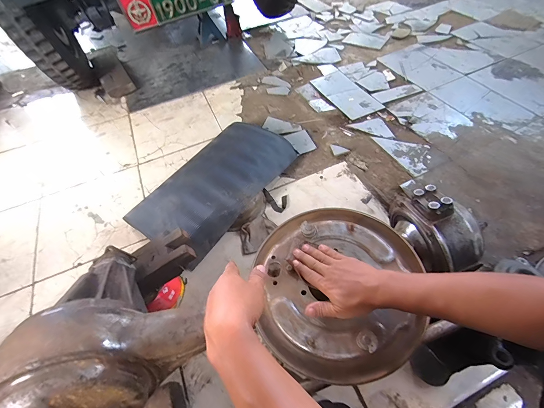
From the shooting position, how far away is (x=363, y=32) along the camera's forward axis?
5.527 feet

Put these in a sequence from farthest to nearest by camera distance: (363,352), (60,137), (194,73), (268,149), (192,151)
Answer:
(194,73) → (60,137) → (192,151) → (268,149) → (363,352)

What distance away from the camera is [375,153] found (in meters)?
1.116

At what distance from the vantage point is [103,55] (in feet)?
5.457

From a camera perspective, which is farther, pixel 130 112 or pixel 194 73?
pixel 194 73

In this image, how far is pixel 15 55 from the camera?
1.841m

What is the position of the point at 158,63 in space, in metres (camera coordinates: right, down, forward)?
(-0.690, -0.855, 1.657)

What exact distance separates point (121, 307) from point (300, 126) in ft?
3.321

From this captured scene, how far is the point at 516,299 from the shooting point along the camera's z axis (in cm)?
30.8

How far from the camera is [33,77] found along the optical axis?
5.370ft

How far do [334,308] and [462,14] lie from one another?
2.185m

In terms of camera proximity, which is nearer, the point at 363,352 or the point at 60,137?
the point at 363,352

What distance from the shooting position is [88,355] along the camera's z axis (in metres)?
0.414

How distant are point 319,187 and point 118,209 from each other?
0.784 metres

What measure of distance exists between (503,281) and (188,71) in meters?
1.691

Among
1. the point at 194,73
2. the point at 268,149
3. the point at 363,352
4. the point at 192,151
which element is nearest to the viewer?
the point at 363,352

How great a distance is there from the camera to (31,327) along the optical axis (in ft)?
1.397

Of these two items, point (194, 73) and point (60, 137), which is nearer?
point (60, 137)

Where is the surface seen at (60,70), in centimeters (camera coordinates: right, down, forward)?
(-100.3, -63.7, 130.4)

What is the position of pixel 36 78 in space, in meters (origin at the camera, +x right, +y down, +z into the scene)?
(-1.397, -0.746, 1.635)

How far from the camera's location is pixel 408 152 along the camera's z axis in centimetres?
109.2

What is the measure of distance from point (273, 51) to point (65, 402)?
173.3 cm

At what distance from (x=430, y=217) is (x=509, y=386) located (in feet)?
1.709
